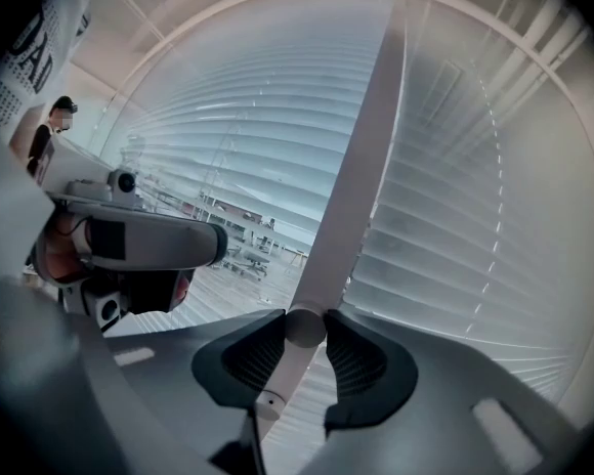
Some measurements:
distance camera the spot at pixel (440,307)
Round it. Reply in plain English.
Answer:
11 cm or so.
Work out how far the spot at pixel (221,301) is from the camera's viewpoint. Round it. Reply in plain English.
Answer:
Roughly 18 cm.
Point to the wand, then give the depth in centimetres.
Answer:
(357,170), 10 cm
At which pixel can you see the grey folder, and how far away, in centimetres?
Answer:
I don't see the grey folder anywhere in the frame.
